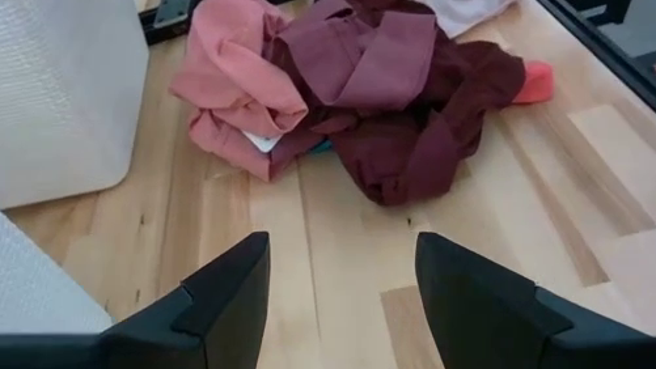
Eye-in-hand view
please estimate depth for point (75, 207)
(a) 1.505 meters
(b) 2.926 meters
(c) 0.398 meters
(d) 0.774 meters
c
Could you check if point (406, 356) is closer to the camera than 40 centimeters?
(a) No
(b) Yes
b
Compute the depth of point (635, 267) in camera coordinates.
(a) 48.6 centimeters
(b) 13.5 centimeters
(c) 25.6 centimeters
c
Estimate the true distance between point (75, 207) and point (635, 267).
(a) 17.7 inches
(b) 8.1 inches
a
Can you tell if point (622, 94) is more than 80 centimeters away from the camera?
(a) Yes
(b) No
b
